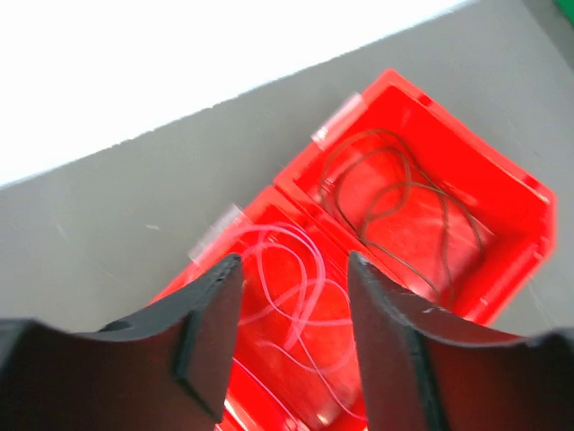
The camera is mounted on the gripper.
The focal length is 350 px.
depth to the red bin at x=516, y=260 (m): 0.251
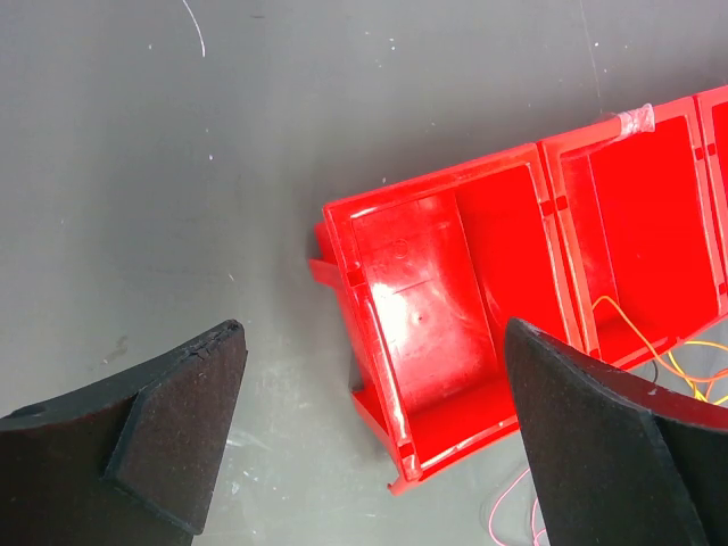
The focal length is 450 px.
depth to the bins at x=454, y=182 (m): 0.215
